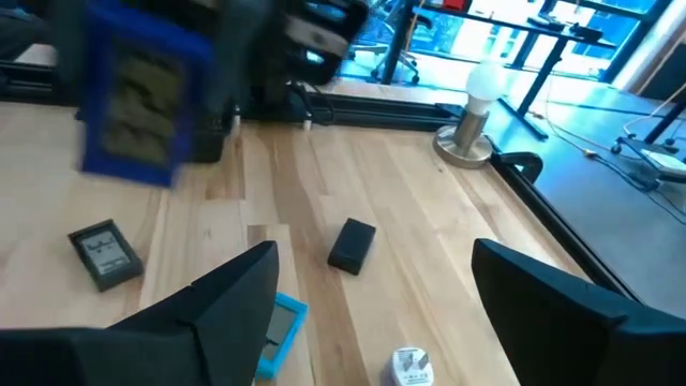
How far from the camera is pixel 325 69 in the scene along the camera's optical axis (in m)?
0.205

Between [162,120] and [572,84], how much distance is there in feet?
16.453

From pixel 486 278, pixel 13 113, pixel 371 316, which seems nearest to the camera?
pixel 486 278

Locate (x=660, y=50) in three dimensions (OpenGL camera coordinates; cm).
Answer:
(347.4, 158.3, -385.8)

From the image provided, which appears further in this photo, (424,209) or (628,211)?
(628,211)

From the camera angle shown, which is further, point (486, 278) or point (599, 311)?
point (486, 278)

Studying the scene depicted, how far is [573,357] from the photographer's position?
0.066 m

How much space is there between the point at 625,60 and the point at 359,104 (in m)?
5.006

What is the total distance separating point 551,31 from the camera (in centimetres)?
247.3

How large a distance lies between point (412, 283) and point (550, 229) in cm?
25.5

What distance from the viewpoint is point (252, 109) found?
0.524m

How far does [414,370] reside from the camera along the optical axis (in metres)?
0.258

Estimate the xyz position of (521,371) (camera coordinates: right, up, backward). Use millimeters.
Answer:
(41, -43, -83)

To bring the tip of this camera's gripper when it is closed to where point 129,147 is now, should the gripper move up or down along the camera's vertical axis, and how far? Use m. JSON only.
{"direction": "up", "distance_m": 0.036}

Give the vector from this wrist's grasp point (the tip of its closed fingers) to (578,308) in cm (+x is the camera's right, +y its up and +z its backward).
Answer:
(3.2, -0.3, 4.4)

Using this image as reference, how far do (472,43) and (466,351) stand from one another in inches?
153.63

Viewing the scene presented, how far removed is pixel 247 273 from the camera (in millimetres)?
80

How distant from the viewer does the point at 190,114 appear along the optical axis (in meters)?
0.129

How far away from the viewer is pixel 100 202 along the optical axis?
1.156ft

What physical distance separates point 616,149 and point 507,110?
1004 mm

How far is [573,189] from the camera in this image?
2.449m

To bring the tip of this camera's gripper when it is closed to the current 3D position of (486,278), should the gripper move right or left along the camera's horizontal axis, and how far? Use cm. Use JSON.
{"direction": "right", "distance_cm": 2.8}

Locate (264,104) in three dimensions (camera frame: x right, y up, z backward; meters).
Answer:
(-0.133, 0.136, -0.537)

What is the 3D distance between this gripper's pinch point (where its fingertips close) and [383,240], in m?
0.297

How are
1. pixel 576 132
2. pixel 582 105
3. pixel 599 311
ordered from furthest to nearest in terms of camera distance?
pixel 582 105, pixel 576 132, pixel 599 311

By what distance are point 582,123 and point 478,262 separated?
13.395 feet
